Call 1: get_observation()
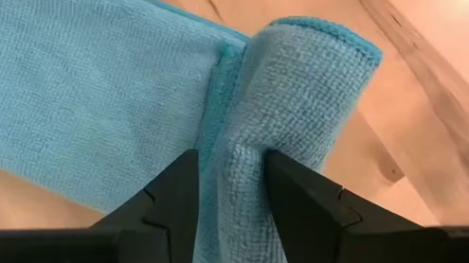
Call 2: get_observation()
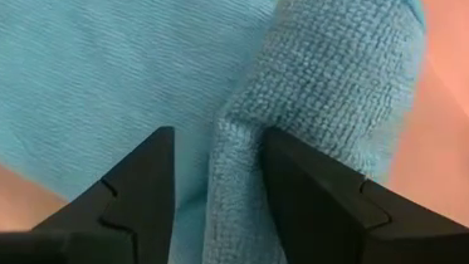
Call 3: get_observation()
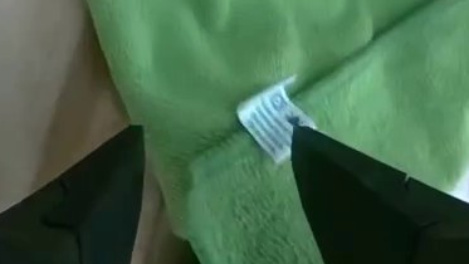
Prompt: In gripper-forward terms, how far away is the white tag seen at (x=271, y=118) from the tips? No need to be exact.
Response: About 15 millimeters, forward only.

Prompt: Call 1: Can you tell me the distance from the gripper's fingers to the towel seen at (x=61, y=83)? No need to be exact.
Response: It's 97 millimeters.

